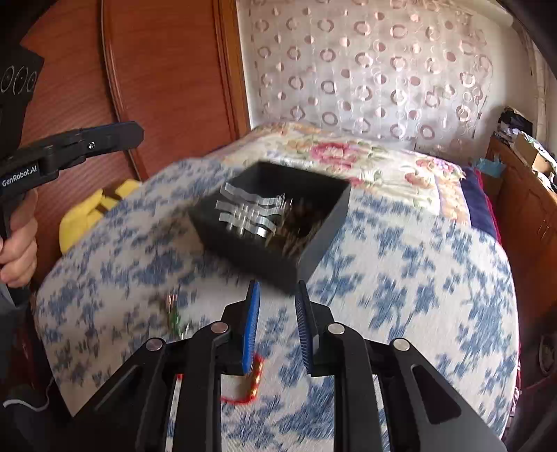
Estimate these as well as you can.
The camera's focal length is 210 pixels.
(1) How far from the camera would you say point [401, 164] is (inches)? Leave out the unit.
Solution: 37.1
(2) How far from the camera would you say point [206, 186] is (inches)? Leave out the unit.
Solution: 13.8
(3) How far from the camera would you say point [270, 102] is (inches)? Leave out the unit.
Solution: 76.1
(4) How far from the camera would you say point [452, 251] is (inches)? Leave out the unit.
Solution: 8.0
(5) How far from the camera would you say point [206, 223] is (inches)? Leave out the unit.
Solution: 7.6
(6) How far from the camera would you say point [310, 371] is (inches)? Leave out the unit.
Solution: 2.6
